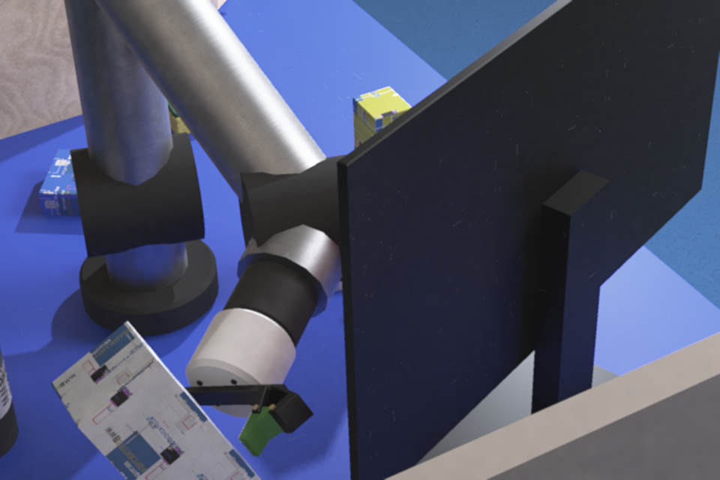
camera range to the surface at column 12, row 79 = 1.74 m
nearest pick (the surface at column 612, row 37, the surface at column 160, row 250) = the surface at column 612, row 37
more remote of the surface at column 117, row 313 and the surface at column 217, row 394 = the surface at column 117, row 313
